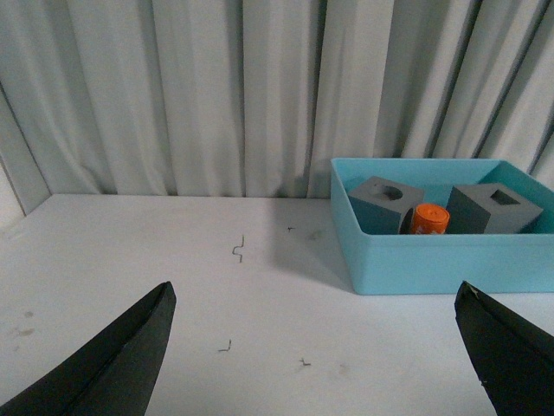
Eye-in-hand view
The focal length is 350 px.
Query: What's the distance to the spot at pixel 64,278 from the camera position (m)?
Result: The camera is 0.486 m from the spot at pixel 64,278.
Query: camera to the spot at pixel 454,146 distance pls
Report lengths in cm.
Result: It's roughly 61.4 cm from the lens.
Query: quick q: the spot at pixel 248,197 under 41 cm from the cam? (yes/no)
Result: no
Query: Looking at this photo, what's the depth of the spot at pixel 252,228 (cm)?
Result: About 59.4 cm.
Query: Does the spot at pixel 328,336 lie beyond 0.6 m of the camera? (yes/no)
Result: no
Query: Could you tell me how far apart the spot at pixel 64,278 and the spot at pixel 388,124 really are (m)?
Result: Estimated: 0.572 m.
